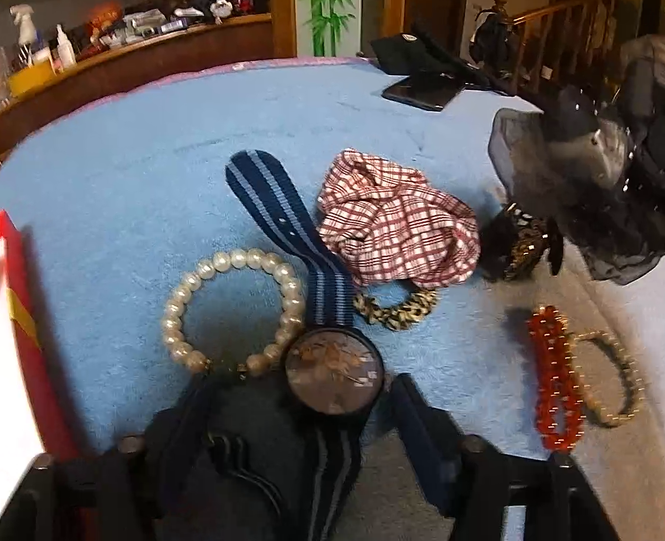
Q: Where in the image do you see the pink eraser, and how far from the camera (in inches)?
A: The camera can't see the pink eraser from here.
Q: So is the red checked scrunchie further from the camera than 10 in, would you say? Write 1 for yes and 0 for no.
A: 0
